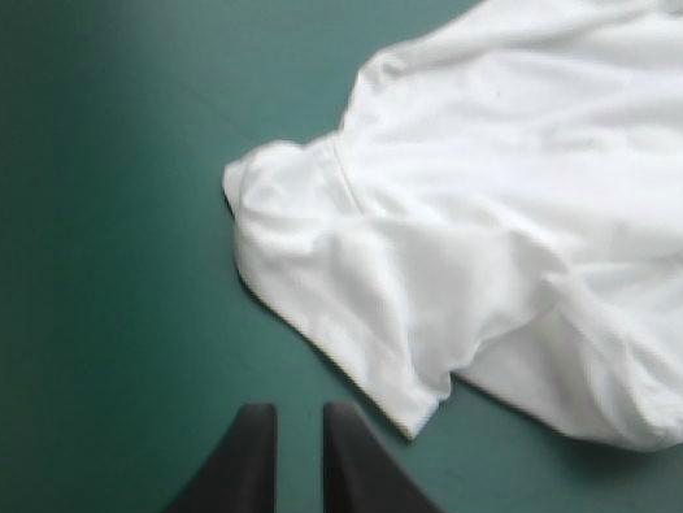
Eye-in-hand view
The gap between the jaw tips and the white T-shirt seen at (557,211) is about 24 centimeters.
